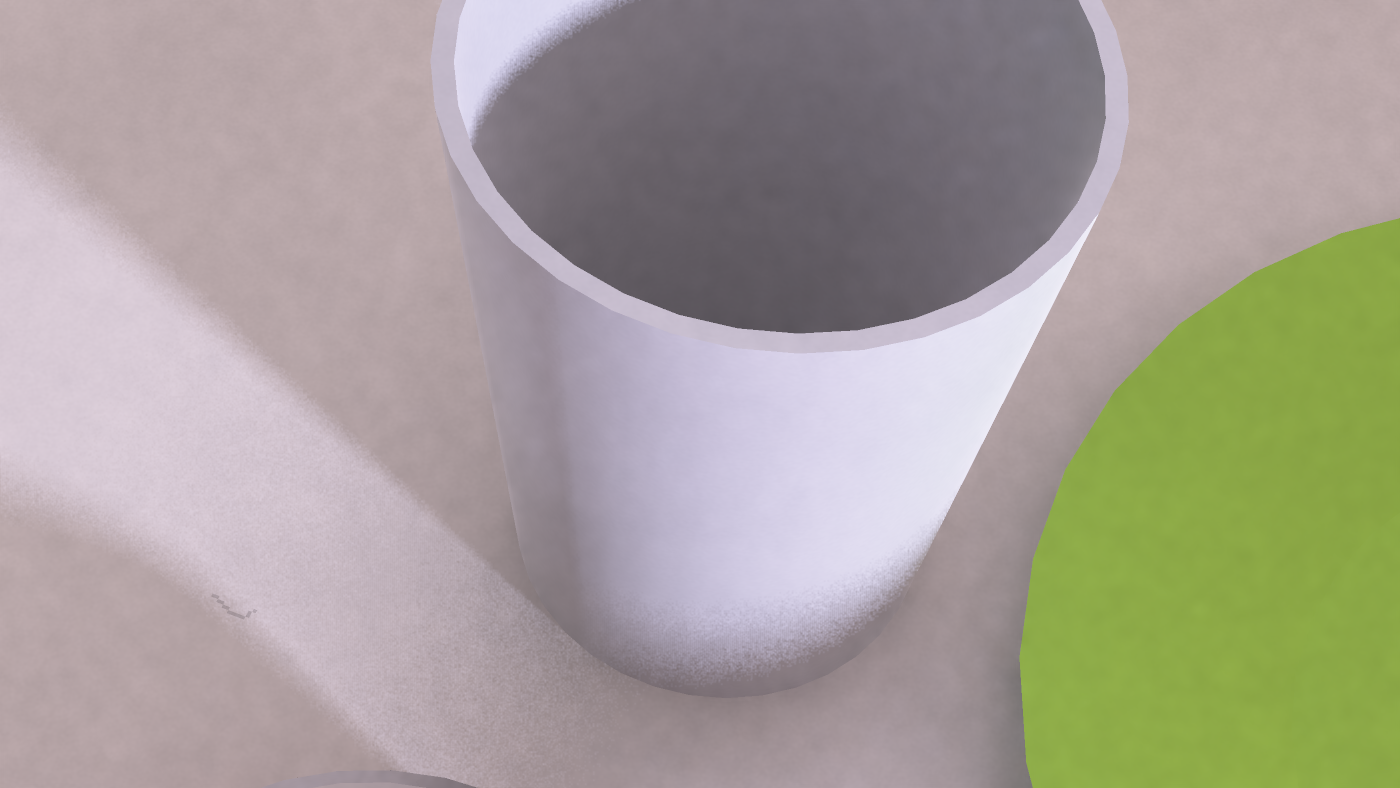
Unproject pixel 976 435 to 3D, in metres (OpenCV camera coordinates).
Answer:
(0.038, 0.006, 0.436)

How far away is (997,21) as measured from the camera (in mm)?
440

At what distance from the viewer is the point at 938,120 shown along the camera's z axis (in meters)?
0.46

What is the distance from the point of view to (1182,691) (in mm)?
477

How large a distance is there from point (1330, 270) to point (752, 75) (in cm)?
11.1

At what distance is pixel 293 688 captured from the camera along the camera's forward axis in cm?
47.9

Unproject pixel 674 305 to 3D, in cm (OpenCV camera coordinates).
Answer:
(-0.4, -1.4, 50.3)

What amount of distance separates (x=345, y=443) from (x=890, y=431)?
0.12 m

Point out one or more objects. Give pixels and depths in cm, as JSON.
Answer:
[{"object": "cup", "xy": [764, 217], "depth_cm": 49.0}]

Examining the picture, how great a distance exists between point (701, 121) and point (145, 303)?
10.3cm

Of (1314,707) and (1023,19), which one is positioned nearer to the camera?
(1023,19)

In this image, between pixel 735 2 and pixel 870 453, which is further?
pixel 735 2

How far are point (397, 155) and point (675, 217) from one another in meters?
0.07

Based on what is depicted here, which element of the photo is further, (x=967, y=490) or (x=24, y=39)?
(x=24, y=39)

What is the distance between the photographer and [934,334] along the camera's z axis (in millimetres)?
389

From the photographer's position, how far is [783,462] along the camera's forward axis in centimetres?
41.2

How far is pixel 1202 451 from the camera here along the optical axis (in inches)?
19.67

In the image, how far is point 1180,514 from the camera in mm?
493
